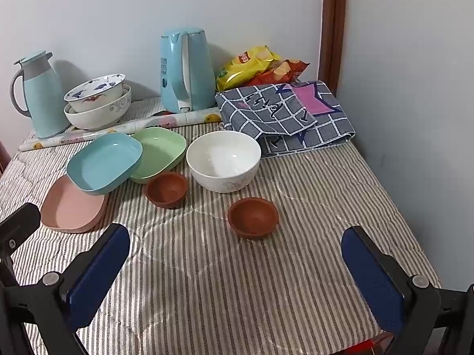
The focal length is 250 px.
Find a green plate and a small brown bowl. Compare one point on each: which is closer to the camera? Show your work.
Green plate: pixel (164, 147), depth ≈ 51.1 cm
Small brown bowl: pixel (251, 216), depth ≈ 36.6 cm
Comparison: 36.6 < 51.1
Closer to the camera: small brown bowl
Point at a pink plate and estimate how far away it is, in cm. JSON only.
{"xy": [69, 209], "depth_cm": 37.8}
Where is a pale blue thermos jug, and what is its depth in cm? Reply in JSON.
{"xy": [186, 65], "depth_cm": 53.0}
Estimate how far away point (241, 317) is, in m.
0.257
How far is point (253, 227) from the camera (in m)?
0.354
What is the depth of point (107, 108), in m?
0.522
